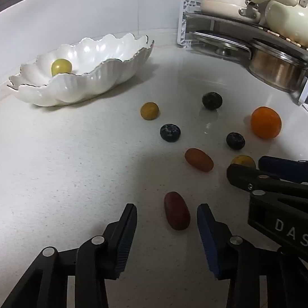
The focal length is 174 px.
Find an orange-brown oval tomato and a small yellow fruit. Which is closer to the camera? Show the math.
Orange-brown oval tomato: pixel (199, 160), depth ≈ 16.2 cm
Small yellow fruit: pixel (149, 111), depth ≈ 20.2 cm
Compare the depths: 16.2 < 20.2
Closer: orange-brown oval tomato
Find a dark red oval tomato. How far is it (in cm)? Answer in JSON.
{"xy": [176, 210], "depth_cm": 12.7}
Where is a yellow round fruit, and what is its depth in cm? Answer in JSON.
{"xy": [243, 160], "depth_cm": 15.2}
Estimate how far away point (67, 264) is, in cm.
6.0
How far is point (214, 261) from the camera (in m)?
0.07
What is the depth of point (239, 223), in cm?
13.3
